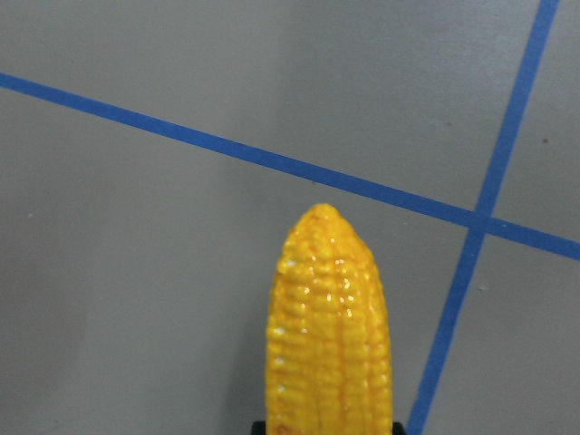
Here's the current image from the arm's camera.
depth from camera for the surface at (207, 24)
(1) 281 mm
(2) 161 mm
1
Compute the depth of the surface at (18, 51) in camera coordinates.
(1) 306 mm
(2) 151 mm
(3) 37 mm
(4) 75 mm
1
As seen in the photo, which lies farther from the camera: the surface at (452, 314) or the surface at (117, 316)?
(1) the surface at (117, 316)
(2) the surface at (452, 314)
1
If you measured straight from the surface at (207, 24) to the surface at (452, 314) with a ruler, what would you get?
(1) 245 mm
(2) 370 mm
1
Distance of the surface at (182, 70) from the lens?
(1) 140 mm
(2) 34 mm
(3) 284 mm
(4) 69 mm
3
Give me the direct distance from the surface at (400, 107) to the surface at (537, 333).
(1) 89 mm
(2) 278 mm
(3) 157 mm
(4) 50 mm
3
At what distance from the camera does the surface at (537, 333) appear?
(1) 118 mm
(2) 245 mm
2
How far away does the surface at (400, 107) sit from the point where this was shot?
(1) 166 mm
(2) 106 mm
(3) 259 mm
3
